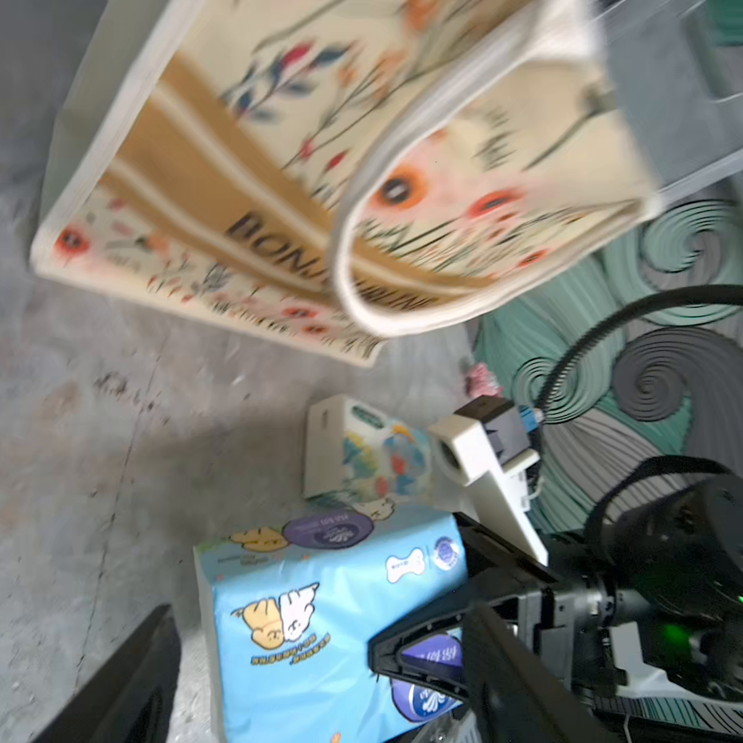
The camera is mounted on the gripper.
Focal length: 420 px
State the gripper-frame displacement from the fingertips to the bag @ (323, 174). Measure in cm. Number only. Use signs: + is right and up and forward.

[0.1, 7.9, 18.4]

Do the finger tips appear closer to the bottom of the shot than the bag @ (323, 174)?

yes

